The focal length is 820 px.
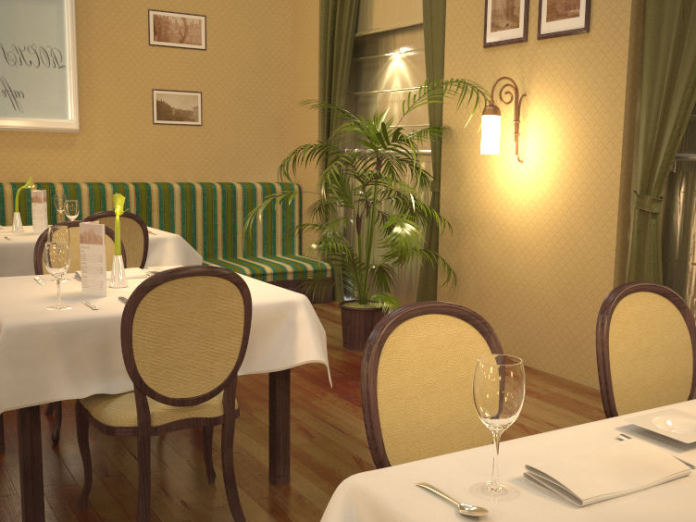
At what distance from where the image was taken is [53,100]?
6801 millimetres

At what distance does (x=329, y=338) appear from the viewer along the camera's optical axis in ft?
19.3

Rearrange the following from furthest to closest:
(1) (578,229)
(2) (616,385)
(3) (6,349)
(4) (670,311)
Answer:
(1) (578,229) > (3) (6,349) > (4) (670,311) > (2) (616,385)

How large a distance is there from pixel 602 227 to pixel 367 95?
3087 mm

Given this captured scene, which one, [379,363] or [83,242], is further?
[83,242]

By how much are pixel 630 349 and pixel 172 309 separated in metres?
1.41

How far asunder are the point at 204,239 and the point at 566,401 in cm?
392

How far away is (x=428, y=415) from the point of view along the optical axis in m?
1.96

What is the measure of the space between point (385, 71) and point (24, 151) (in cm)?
296

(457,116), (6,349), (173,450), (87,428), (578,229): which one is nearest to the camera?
(6,349)

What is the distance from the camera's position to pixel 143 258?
5039 millimetres

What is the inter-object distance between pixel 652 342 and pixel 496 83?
2855 mm

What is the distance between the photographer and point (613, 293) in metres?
2.34

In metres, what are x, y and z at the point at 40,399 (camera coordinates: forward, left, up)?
(2.68, 0.99, -0.45)

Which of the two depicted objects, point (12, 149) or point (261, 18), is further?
point (261, 18)

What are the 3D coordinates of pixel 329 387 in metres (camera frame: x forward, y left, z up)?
(4.64, 0.10, -0.72)

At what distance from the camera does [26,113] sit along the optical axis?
671cm

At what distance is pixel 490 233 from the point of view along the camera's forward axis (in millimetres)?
5395

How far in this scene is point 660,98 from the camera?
4.20 metres

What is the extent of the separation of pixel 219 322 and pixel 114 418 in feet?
1.53

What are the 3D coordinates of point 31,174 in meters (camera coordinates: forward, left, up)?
(6.72, 2.52, 0.69)

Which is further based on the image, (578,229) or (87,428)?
(578,229)

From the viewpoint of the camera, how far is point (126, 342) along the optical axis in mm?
2587
